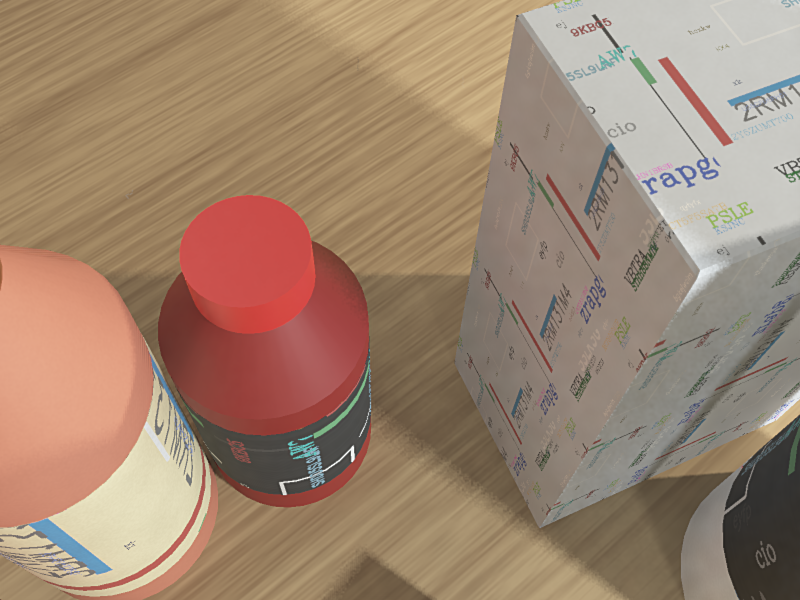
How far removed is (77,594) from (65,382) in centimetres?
11.4

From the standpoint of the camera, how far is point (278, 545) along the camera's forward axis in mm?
285

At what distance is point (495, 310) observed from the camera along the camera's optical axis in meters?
0.25

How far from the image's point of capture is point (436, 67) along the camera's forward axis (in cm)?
38.4

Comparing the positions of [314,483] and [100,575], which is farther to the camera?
[314,483]

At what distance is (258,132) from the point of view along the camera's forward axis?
1.198 feet

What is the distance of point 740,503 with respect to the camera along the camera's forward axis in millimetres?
241

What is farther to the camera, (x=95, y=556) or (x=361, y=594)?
(x=361, y=594)

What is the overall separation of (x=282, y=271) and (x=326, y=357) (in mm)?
30

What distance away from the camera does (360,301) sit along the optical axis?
0.23 meters

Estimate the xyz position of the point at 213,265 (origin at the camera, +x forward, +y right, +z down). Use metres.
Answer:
(0.200, -0.042, -0.008)

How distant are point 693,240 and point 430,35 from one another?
27.0 centimetres

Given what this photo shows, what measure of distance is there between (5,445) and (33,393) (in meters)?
0.01

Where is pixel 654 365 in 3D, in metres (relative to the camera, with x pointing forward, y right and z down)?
(0.179, 0.051, 0.013)

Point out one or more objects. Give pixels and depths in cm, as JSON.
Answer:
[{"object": "box", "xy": [637, 242], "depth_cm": 16.0}]

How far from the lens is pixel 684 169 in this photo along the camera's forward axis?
155 mm

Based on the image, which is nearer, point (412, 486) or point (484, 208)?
point (484, 208)

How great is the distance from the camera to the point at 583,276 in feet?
0.61
